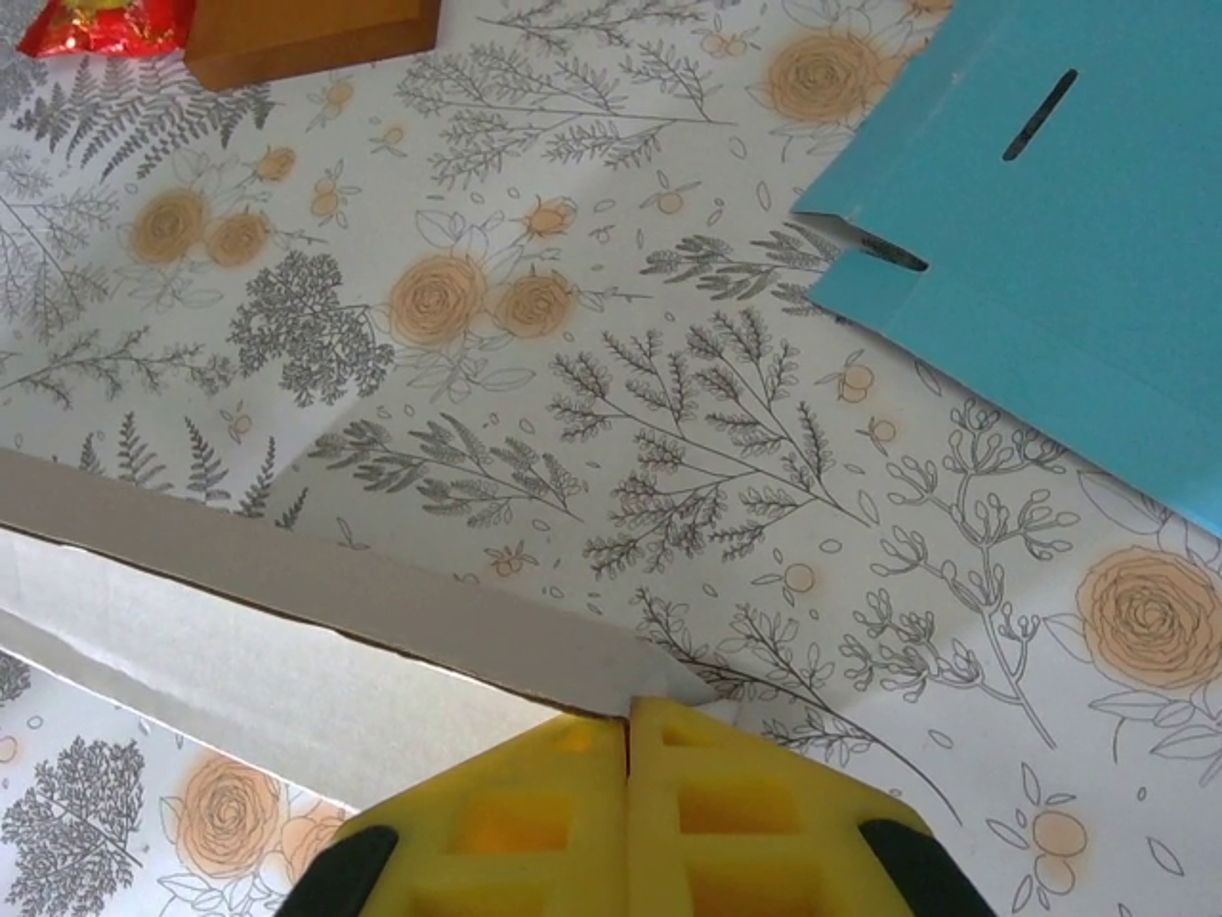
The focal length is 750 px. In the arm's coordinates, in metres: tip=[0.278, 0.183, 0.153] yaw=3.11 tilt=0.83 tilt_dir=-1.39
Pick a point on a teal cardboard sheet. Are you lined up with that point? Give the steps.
Teal cardboard sheet: pixel (1066, 297)
Going straight down, the gripper lands at: (727, 740)
Gap right in the image ≈ 0.112 m
Gap up in the image ≈ 0.124 m
Image right, in the arm's axes = (cos(yaw), sin(yaw)) = (cos(3.11), sin(3.11)) = (-1.000, 0.032)
Image up, in the arm's axes = (-sin(yaw), cos(yaw)) = (-0.032, -1.000)
Move = gap right · image right + gap up · image up = 0.112 · (-1.000, 0.032) + 0.124 · (-0.032, -1.000) = (-0.116, -0.120) m
Goal = tip + move = (0.278, 0.183) + (-0.116, -0.120) = (0.162, 0.063) m
Length of the move = √((-0.116)² + (-0.120)²) = 0.167 m
Lined up (within 0.02 m)? 0.167 ≥ 0.02, so no
